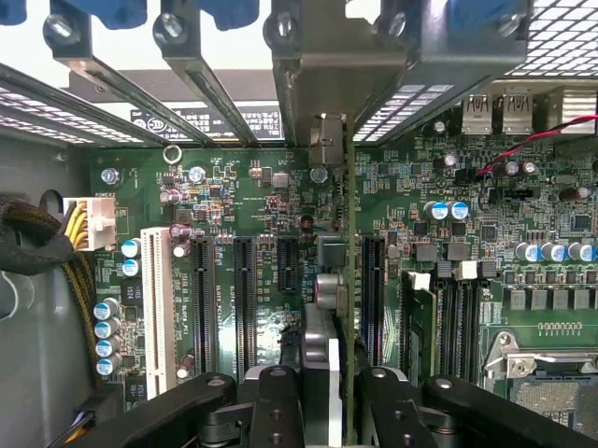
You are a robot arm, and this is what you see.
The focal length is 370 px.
**Question:** Is distance camera to the spot at 274,357 smaller than 90 millimetres? Write 1 for yes and 0 for no.
**Answer:** 0

**Question:** Please tell me the depth of the spot at 118,267 as seen from the camera. Use millimetres. Don't use digits.
**Answer:** one hundred seventy-eight millimetres

**Question:** Camera distance of the motherboard seen at 523,233 in millimetres? Don't use digits.
**Answer:** one hundred seventy-nine millimetres

**Question:** If I'm looking through this camera, how far away is the spot at 578,105 in millimetres? Don't use digits.
**Answer:** one hundred forty-seven millimetres

**Question:** Could you tell me how far apart the spot at 167,308 and the motherboard seen at 523,233 really are in millimetres? Don't use digits.
**Answer:** one hundred seventy-six millimetres

**Question:** Distance, the spot at 402,406 to the spot at 274,357 in millimetres? Don't use digits.
**Answer:** one hundred five millimetres

**Question:** Is the gap between the camera and the spot at 402,406 smaller than 200 millimetres? Write 1 for yes and 0 for no.
**Answer:** 1

**Question:** What's the distance from my viewpoint to the spot at 459,355 in millimetres? Don't use digits.
**Answer:** one hundred eighty-two millimetres

